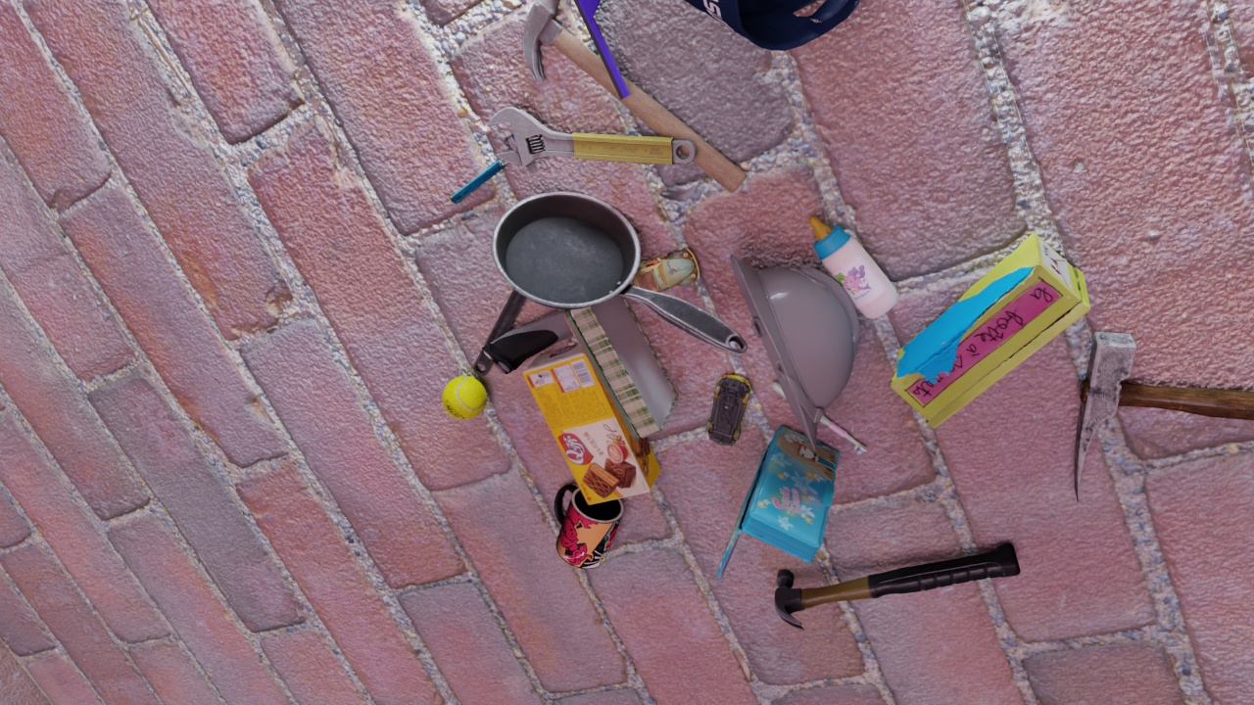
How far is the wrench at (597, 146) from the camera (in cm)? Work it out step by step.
Edge pixels: (488, 121), (692, 161)
True span parallel to the image plane: about 25.9 cm
Span in pixels = sqrt((692 - 488)^2 + (161 - 121)^2) = 208 px
Focal length: about 900 px
Depth = focal length * true span / span in pixels = 900 * 25.9 / 208 = 112.1 cm
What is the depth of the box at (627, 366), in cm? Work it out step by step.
Edge pixels: (594, 305), (660, 429)
True span parallel to the image plane: about 18.9 cm
Span in pixels = sqrt((660 - 594)^2 + (429 - 305)^2) = 140 px
Depth = focal length * true span / span in pixels = 900 * 18.9 / 140 = 121.5 cm
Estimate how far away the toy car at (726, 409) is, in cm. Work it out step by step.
Edge pixels: (737, 373), (719, 444)
True span parallel to the image plane: about 10.0 cm
Span in pixels = sqrt((737 - 719)^2 + (444 - 373)^2) = 73 px
Depth = focal length * true span / span in pixels = 900 * 10.0 / 73 = 123.3 cm
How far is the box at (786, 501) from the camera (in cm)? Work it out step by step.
Edge pixels: (781, 425), (722, 577)
True span parallel to the image plane: about 21.1 cm
Span in pixels = sqrt((781 - 722)^2 + (577 - 425)^2) = 163 px
Depth = focal length * true span / span in pixels = 900 * 21.1 / 163 = 116.5 cm
